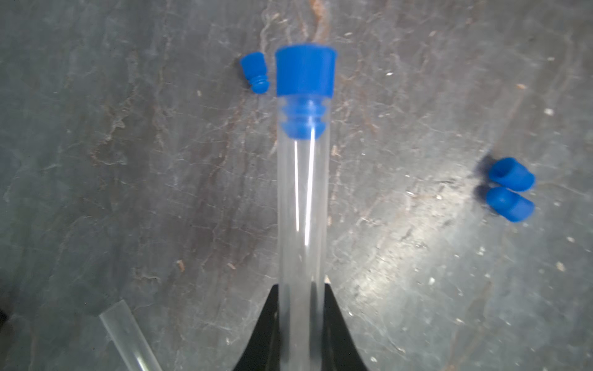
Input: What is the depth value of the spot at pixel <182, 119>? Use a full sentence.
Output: Seen from the camera, the spot at pixel <182, 119> lies at a depth of 0.149 m.
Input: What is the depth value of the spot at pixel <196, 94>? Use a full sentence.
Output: Seen from the camera, the spot at pixel <196, 94> lies at a depth of 0.148 m.
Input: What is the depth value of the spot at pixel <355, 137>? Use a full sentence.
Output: Seen from the camera, the spot at pixel <355, 137> lies at a depth of 0.145 m.
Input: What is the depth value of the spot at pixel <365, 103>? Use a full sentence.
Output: Seen from the camera, the spot at pixel <365, 103> lies at a depth of 0.143 m.
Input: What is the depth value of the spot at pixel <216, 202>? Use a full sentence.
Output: Seen from the camera, the spot at pixel <216, 202> lies at a depth of 0.152 m.
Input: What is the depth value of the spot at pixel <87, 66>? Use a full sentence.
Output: Seen from the camera, the spot at pixel <87, 66> lies at a depth of 0.150 m.
